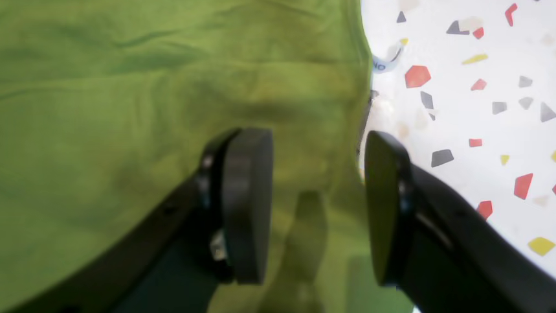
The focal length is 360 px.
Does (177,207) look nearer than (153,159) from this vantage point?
Yes

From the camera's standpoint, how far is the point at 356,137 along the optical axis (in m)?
0.171

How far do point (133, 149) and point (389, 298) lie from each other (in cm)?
14.5

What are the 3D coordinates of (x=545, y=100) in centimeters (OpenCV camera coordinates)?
(14.3, -3.0, 17.8)

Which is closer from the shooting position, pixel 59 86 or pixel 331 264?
pixel 331 264

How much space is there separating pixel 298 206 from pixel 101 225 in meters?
0.099

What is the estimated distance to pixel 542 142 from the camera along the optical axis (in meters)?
0.177

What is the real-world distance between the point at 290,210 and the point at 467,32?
13.5 cm

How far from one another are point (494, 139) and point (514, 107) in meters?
0.020

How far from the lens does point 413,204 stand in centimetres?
8.3

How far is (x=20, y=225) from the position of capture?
0.606 feet

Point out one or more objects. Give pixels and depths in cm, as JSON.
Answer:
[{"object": "small white tag", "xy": [382, 64], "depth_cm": 19.4}, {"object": "table", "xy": [546, 83], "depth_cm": 17.9}]

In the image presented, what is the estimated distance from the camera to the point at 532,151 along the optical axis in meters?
0.177

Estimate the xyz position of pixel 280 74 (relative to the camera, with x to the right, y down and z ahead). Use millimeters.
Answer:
(2, -40, 180)

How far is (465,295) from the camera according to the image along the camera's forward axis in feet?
0.205

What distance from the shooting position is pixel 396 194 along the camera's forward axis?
0.282 ft

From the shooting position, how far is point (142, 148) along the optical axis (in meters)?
0.184

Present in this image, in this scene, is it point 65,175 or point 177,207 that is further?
point 65,175
